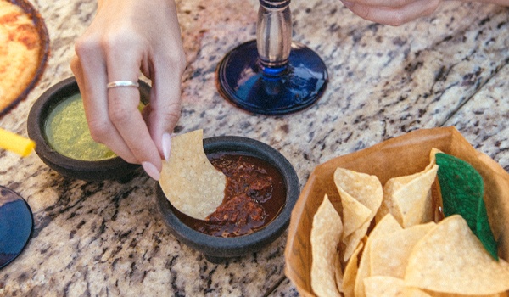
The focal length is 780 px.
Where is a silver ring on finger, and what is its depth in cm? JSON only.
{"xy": [122, 84], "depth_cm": 52.3}
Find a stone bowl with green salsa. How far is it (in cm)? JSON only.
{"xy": [74, 136], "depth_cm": 60.8}
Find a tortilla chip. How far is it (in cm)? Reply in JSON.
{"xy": [357, 204], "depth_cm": 50.0}
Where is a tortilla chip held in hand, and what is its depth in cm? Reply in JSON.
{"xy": [192, 177], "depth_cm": 56.0}
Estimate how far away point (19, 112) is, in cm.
66.8
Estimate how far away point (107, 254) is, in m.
0.575
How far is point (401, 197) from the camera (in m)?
0.503
